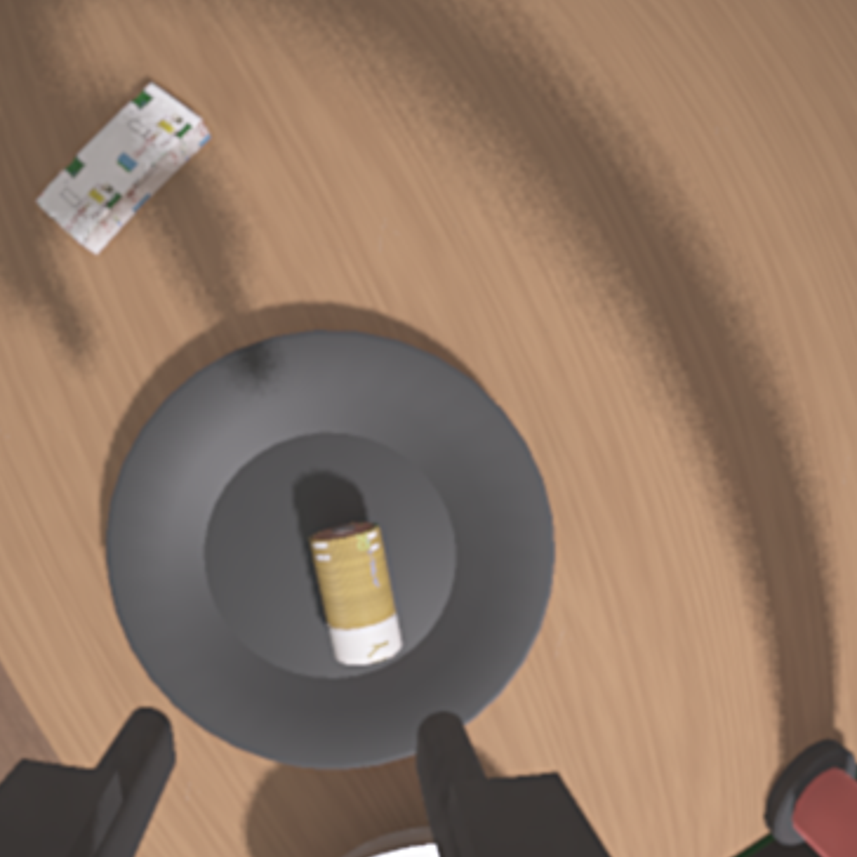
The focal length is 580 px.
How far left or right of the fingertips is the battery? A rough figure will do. 2 cm right
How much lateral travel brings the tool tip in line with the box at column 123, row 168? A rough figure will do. 9 cm left
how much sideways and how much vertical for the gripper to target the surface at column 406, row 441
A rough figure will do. 5 cm right, then 8 cm up
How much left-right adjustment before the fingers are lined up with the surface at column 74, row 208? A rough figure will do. 12 cm left
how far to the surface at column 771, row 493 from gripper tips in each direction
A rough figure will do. 28 cm right, then 5 cm up, then 15 cm forward
